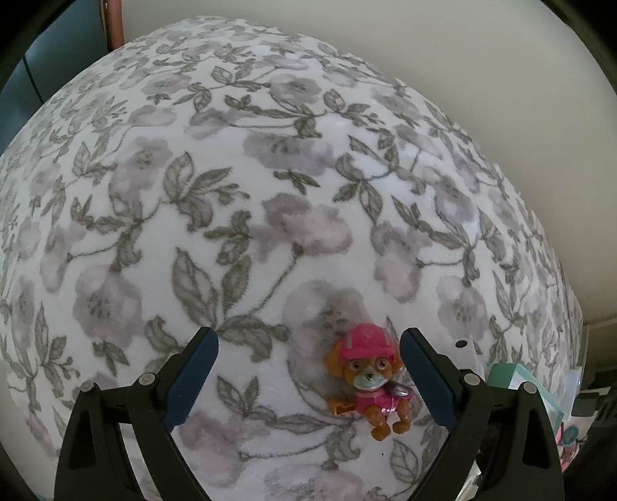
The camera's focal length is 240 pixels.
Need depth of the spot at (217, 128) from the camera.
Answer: 6.7 inches
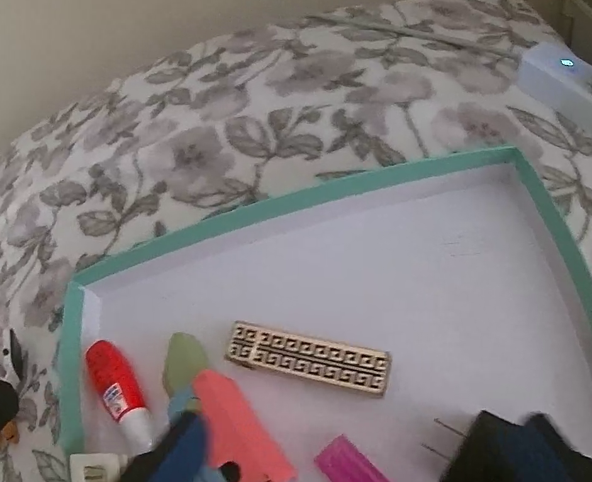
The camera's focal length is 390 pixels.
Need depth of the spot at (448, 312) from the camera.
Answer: 7.2 inches
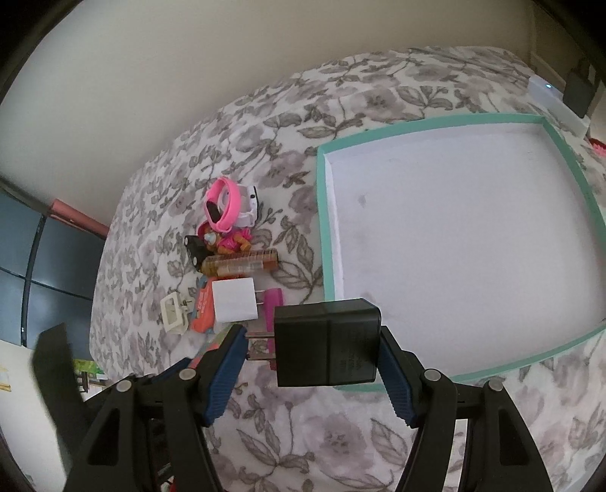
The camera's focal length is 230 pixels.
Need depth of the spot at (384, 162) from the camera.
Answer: 8.6 inches
